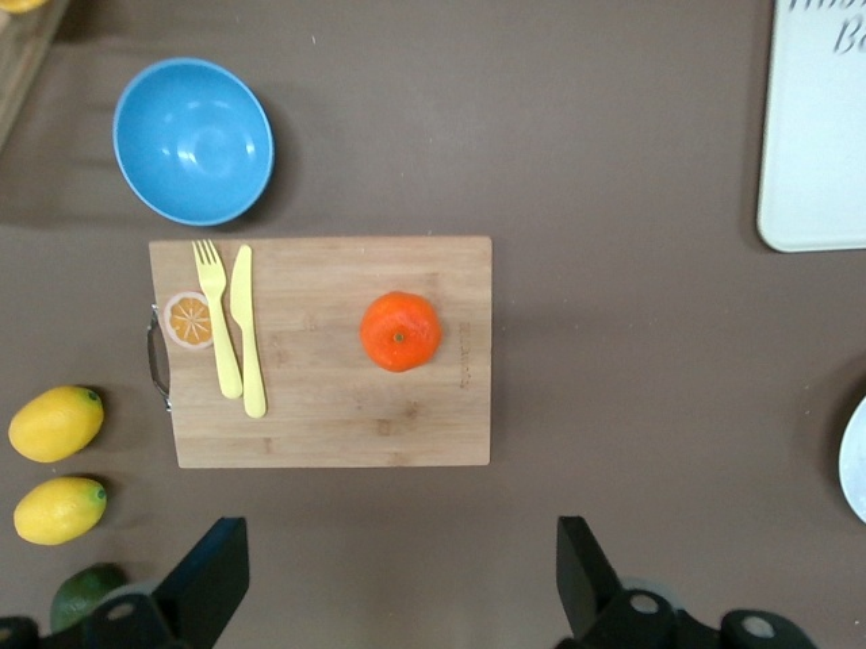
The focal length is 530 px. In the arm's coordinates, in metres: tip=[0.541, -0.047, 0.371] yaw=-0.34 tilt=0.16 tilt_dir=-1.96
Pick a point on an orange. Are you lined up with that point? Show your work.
Orange: pixel (402, 333)
Where the gripper would land: (428, 313)
Offset right in the image: about -0.023 m
Offset up in the image: about -0.014 m
Image right, in the arm's axes = (cos(yaw), sin(yaw)) = (cos(-0.34), sin(-0.34)) = (0.943, -0.333)
Image up, in the arm's axes = (-sin(yaw), cos(yaw)) = (0.333, 0.943)
Move = offset right * image right + offset up * image up = -0.023 * (0.943, -0.333) + (-0.014) * (0.333, 0.943) = (-0.026, -0.006) m
Target = tip + move = (0.541, -0.047) + (-0.026, -0.006) = (0.515, -0.053) m
Length of the move = sqrt((-0.026)^2 + (-0.006)^2) = 0.027 m
Lined up (within 0.02 m)? 0.027 >= 0.02, so no
